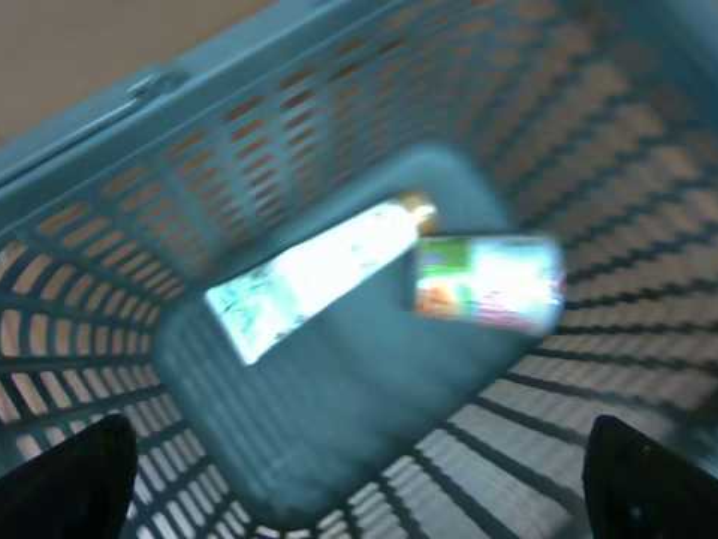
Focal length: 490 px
Q: In terms of depth, which comes first from the camera: the spot at 636,309 or the spot at 675,336?
A: the spot at 675,336
Q: In terms of depth, which comes first from the camera: the spot at 196,186 or the spot at 637,32?
A: the spot at 637,32
Q: depth of the spot at 609,307
A: ~39.8 centimeters
Q: Tell me how far into the scene the spot at 434,119 sits, measured from the camera.
A: ~44.4 centimeters
Q: The spot at 488,309 is how far from the camera?
A: ~41.3 centimeters
